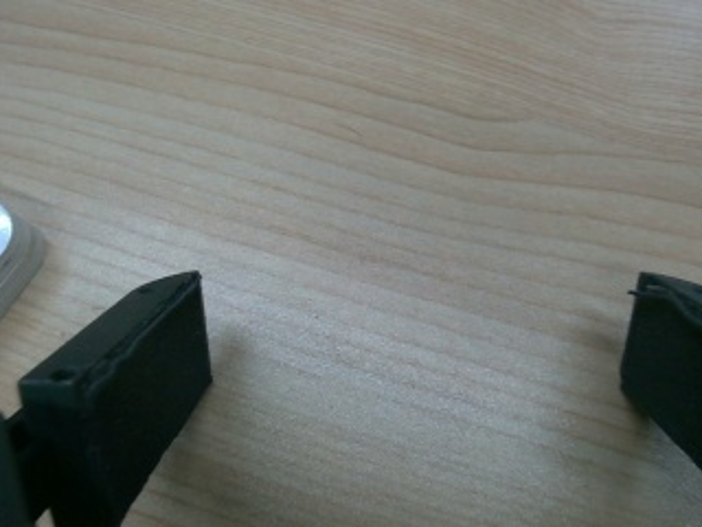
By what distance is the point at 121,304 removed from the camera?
0.250ft

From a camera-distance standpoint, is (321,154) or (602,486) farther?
(321,154)

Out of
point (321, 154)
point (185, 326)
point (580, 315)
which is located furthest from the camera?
point (321, 154)

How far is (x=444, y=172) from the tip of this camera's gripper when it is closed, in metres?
0.03

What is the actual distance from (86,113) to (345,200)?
76 millimetres

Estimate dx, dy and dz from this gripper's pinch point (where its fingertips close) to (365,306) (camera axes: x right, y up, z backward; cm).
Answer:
(-1.1, -0.3, 0.7)

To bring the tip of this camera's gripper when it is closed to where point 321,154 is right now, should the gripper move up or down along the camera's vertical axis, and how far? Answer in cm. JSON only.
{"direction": "up", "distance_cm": 3.4}

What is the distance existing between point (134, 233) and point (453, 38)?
102 millimetres

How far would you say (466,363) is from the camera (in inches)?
3.87

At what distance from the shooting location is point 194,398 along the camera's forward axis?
0.09 meters

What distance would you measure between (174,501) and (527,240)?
0.09m

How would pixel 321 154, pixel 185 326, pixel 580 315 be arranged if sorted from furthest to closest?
1. pixel 321 154
2. pixel 580 315
3. pixel 185 326

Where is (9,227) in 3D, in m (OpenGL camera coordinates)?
(-0.073, 0.008, -0.105)

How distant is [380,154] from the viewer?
12.1cm

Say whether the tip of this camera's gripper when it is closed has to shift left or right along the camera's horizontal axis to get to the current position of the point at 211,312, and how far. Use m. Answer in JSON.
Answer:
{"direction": "left", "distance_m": 0.045}

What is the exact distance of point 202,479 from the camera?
9.2 cm

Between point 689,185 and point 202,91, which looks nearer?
point 689,185

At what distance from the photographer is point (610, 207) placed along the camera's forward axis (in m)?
0.11

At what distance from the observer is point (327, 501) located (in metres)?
0.09

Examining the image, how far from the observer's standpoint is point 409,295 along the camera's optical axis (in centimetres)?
10.5

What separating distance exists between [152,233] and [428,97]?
0.259 ft

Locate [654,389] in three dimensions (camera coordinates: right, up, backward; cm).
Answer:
(4.9, -2.1, -7.5)

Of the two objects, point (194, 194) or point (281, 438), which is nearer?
point (281, 438)

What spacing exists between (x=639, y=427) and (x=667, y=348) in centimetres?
2.9

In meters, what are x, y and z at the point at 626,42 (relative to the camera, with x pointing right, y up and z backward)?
(0.079, 0.064, -0.133)

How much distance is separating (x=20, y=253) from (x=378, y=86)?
0.10 meters

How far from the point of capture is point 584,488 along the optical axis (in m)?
0.09
